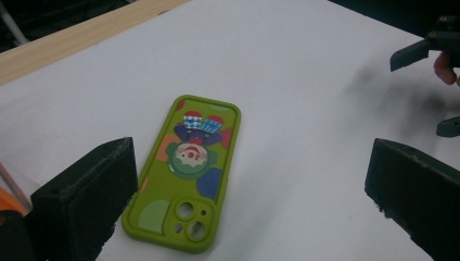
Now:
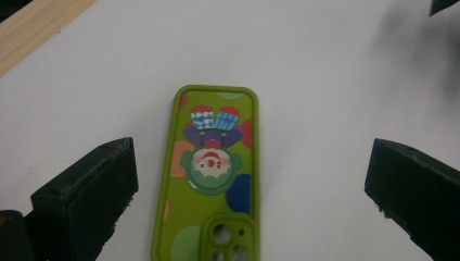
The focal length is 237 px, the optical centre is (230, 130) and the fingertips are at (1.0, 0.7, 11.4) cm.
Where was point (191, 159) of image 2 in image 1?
[175, 149]
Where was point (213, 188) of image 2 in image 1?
[188, 173]
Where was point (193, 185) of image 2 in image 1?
[172, 169]
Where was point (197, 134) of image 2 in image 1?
[185, 131]
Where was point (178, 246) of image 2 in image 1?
[147, 214]
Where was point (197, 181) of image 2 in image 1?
[176, 166]
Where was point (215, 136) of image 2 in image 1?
[199, 135]
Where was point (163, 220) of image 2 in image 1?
[139, 190]
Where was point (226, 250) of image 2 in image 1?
[187, 224]
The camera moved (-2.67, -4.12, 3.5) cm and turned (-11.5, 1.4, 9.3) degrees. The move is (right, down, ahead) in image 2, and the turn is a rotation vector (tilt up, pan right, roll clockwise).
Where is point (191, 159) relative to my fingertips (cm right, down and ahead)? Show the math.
In image 1: (175, 149)
Lens distortion: small
With the camera's turn undone = (175, 149) rotated by (11.5, -1.4, -9.3) degrees = (169, 111)
Disparity in y = 111 - 159 = -48 px
Pixels from centre = 111 - 130 = -19 px
Depth = (focal length * move down - pixels from centre * move ahead) / disparity = (237 * (-4.12) - (-19) * 3.5) / (-48) = (-976.44 - (-66.5)) / (-48) = -909.94 / (-48) = 19.0 cm
Right of the camera = (x - centre x) * depth / focal length = (191 - 230) * 19.0 / 237 = -3.1 cm
Down from the camera = (y - centre y) * depth / focal length = (159 - 130) * 19.0 / 237 = 2.3 cm
From the fingertips = (right, down, depth) - fingertips = (-3.1, 2.3, 19.0) - (1.0, 0.7, 11.4) = (-4.1, 1.6, 7.6) cm
Between the fingers? no
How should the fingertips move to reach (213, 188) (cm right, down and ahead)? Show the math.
In image 1: (188, 173)
Lens distortion: small
With the camera's turn undone = (188, 173) rotated by (11.5, -1.4, -9.3) degrees = (186, 132)
Disparity in y = 132 - 188 = -56 px
Pixels from centre = 132 - 130 = 2 px
Depth = (focal length * move down - pixels from centre * move ahead) / disparity = (237 * (-4.12) - 2 * 3.5) / (-56) = (-976.44 - 7) / (-56) = -983.44 / (-56) = 17.6 cm
Right of the camera = (x - centre x) * depth / focal length = (213 - 230) * 17.6 / 237 = -1.3 cm
Down from the camera = (y - centre y) * depth / focal length = (188 - 130) * 17.6 / 237 = 4.3 cm
From the fingertips = (right, down, depth) - fingertips = (-1.3, 4.3, 17.6) - (1.0, 0.7, 11.4) = (-2.3, 3.6, 6.2) cm
Between the fingers? no
